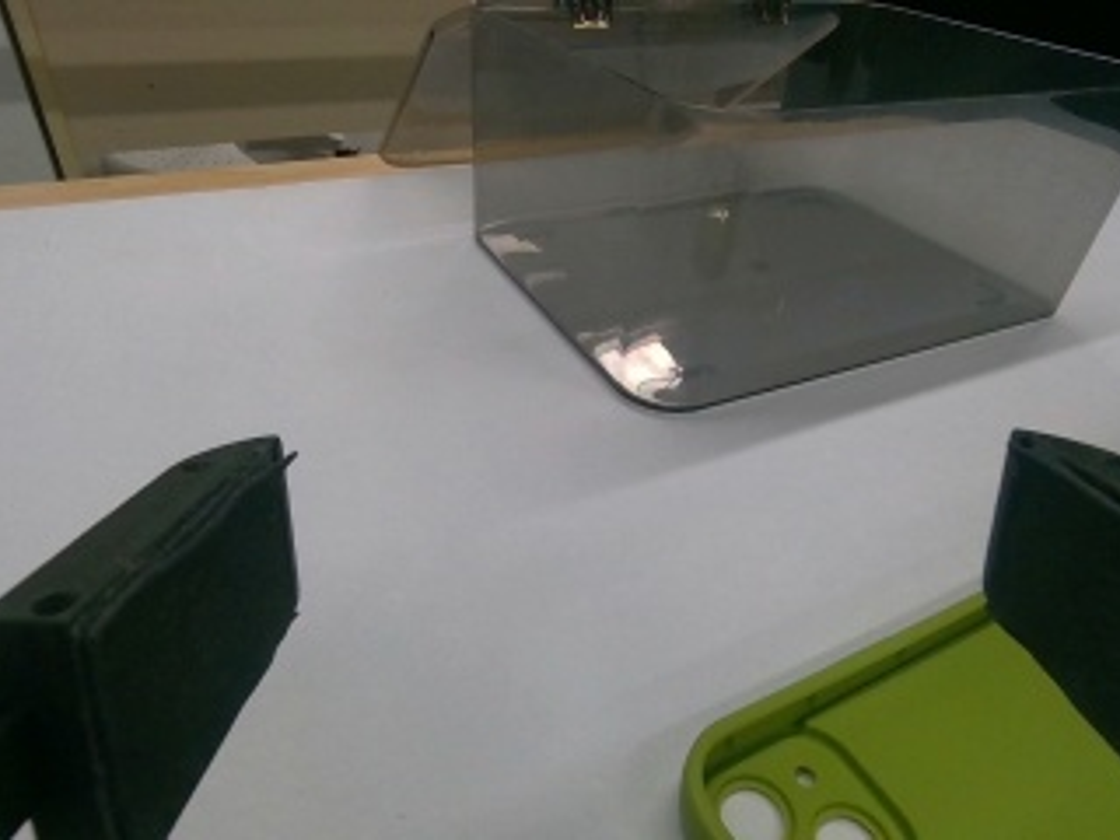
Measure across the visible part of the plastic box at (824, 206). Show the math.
Actual span ≈ 25.5 cm
Opposite edges: (477, 206), (1111, 206)
Span in the image = 1111 - 477 = 634 px
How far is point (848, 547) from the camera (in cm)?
21.1
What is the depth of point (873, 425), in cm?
26.0
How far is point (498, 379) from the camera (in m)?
0.265
